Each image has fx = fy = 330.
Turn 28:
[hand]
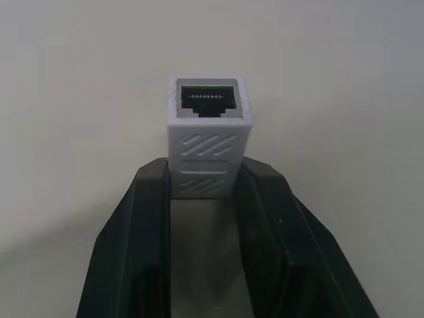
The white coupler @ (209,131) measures 1.9 cm across.
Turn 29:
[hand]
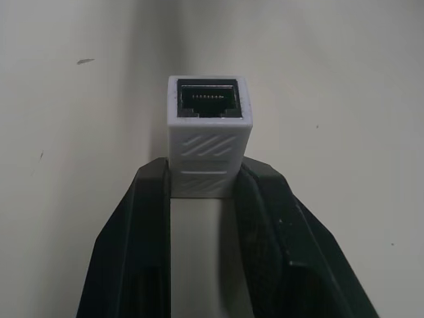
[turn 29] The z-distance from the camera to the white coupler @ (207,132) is 7.7 cm.
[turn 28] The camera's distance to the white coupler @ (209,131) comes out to 7.7 cm.
